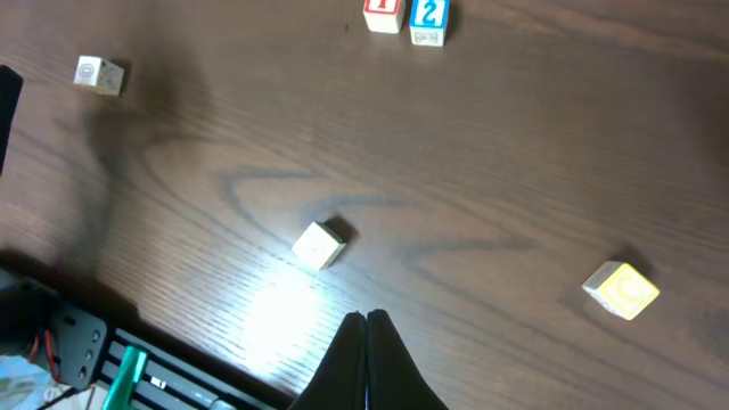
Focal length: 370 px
**Question:** The block at (616,285) would linger in the frame longest under a pan in which direction, left or right?
**Answer:** Right

**Question:** Does a tool sliding straight from the pale wooden cube at (317,248) to the block at (616,285) move toward the image's left edge?
**Answer:** No

